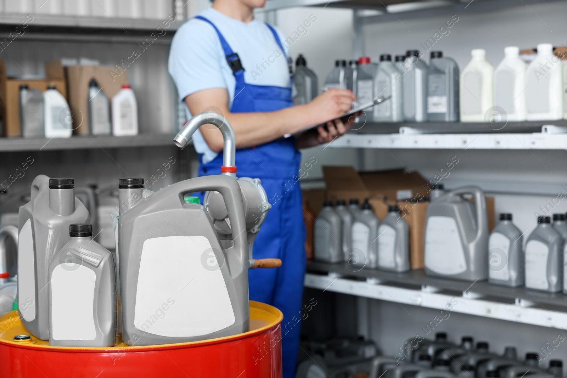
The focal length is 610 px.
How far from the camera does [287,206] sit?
1985mm

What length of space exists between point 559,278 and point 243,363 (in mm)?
1212

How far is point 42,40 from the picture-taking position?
8.87 feet

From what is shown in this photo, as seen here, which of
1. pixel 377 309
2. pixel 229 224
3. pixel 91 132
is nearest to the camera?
pixel 229 224

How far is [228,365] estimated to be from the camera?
41.4 inches

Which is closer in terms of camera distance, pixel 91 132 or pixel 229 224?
pixel 229 224

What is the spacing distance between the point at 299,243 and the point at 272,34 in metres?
0.73

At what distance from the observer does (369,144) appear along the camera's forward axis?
222cm

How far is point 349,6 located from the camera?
2703 mm

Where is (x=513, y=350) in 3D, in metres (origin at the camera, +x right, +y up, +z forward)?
(0.84, -0.59, 2.25)

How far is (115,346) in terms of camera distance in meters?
1.05

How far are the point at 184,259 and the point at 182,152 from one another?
207 centimetres

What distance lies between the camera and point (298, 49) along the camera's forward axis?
10.2 ft

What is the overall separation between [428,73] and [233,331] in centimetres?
137

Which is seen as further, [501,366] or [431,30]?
[431,30]

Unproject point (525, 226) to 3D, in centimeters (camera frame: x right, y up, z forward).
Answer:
(97, -15, 245)

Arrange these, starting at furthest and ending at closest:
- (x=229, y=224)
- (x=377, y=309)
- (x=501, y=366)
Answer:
(x=377, y=309) > (x=501, y=366) > (x=229, y=224)

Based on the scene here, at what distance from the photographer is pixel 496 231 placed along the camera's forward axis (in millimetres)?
1999

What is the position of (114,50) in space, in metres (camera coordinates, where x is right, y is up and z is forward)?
(-0.79, 0.65, 2.89)

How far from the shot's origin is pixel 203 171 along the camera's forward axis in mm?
1996

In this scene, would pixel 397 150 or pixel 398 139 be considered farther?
pixel 397 150

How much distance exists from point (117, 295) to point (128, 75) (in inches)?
78.3

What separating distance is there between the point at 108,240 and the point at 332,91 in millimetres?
1248
